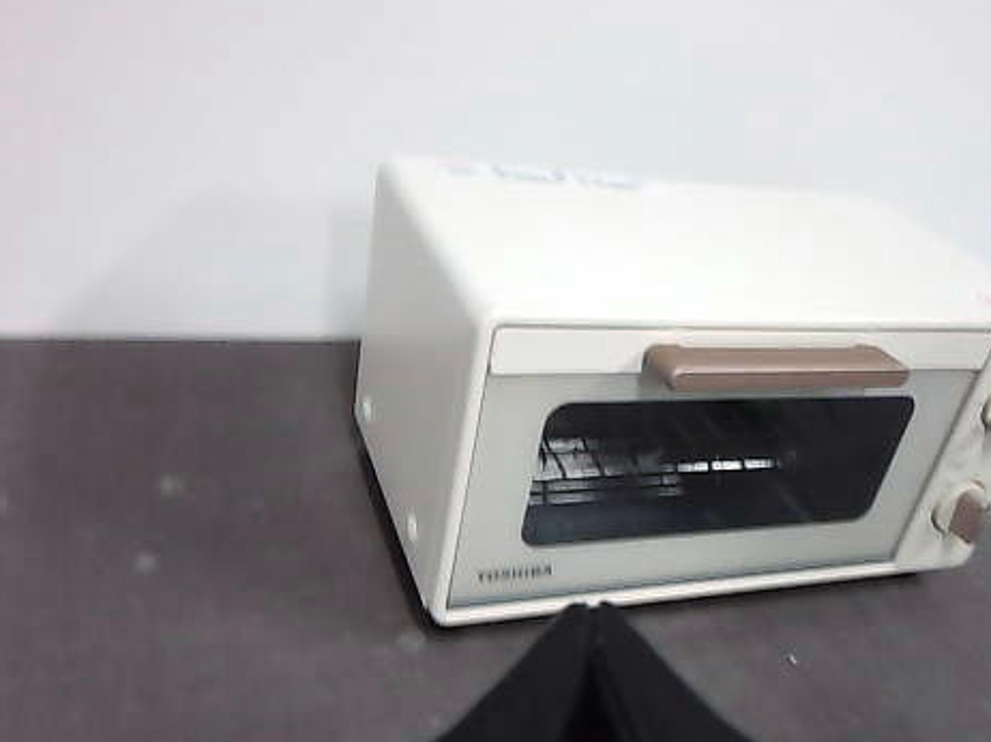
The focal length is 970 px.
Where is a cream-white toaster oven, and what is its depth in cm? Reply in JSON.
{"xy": [642, 389], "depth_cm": 45.9}
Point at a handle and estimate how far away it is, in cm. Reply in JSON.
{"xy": [685, 367], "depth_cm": 42.6}
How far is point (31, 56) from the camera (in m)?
0.611
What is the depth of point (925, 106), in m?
0.911
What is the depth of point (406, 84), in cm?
71.2
